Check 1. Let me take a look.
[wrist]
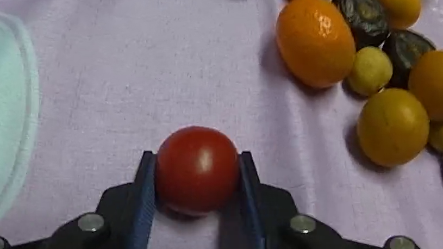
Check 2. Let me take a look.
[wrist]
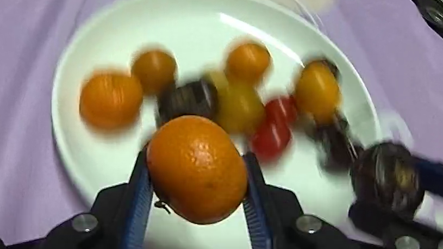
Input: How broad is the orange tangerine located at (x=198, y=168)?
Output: 2.9 centimetres
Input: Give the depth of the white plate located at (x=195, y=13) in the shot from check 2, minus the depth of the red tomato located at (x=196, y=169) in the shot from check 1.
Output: 21.6 centimetres
